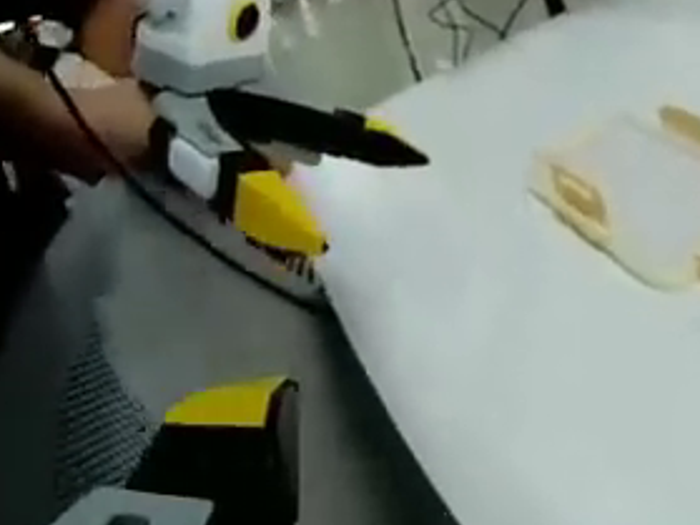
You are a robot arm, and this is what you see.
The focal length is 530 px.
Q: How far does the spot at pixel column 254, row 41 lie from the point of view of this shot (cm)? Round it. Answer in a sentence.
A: The spot at pixel column 254, row 41 sits 30 cm from the camera.
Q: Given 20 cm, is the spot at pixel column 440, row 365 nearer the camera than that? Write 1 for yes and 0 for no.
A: 0
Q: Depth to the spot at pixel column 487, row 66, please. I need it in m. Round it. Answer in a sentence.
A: In camera coordinates, the spot at pixel column 487, row 66 has a depth of 0.60 m.
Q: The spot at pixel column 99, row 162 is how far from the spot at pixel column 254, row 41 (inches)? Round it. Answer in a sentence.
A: Measured point to point, the spot at pixel column 254, row 41 and the spot at pixel column 99, row 162 are 5 in apart.
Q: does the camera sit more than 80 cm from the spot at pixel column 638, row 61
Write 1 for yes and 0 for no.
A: 0
